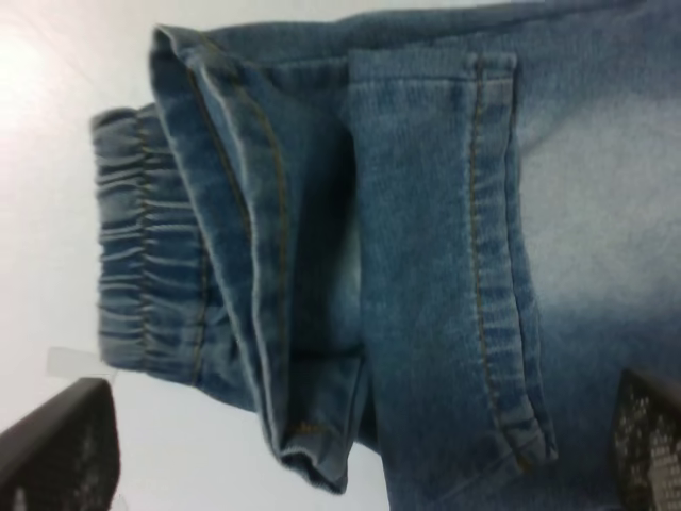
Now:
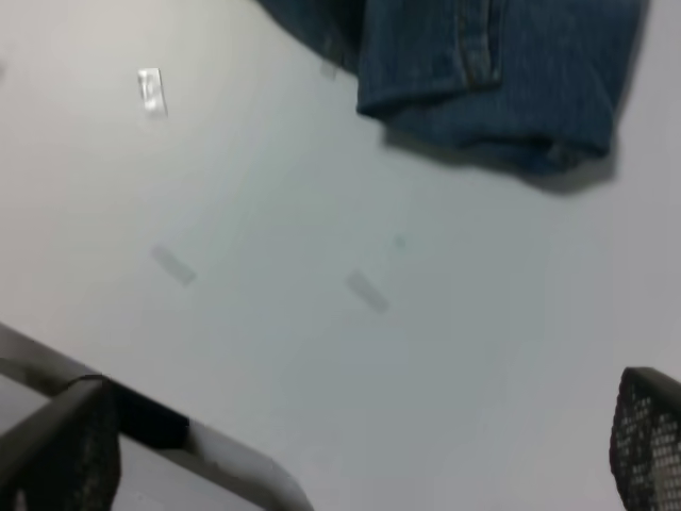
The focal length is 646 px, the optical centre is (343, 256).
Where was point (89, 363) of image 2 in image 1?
out of view
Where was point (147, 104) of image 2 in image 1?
out of view
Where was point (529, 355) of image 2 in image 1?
out of view
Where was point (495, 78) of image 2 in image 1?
[554, 457]
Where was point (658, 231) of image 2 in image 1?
out of view
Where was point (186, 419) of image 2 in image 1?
out of view
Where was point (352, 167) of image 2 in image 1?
out of view
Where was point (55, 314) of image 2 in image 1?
out of view
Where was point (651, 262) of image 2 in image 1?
out of view
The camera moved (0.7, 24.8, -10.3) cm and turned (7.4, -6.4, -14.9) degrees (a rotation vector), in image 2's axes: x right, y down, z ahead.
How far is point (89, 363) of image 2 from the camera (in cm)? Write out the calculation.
In image 1: out of view, so can't triangulate
Depth ≈ 40.9 cm
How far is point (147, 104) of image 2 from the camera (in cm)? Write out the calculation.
In image 1: out of view, so can't triangulate
Depth ≈ 41.0 cm
